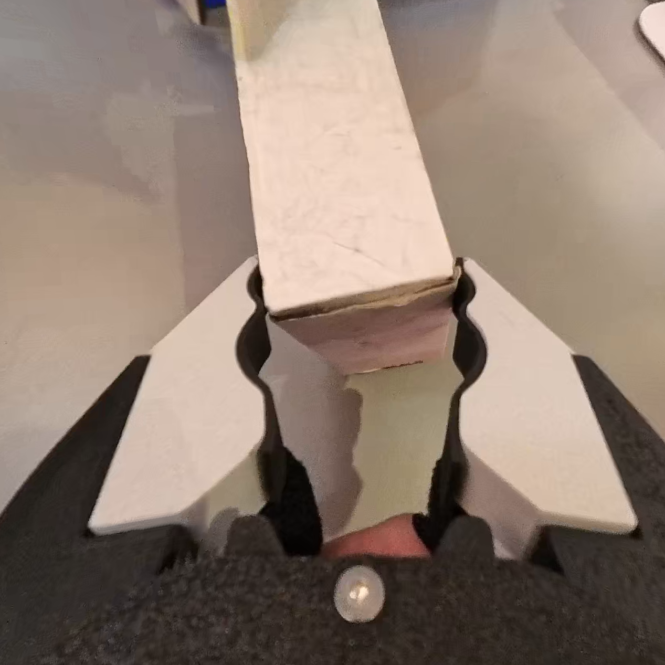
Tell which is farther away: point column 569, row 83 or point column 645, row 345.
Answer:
point column 569, row 83
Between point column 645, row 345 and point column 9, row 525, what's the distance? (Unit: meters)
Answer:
0.281
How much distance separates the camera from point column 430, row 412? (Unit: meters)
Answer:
0.213
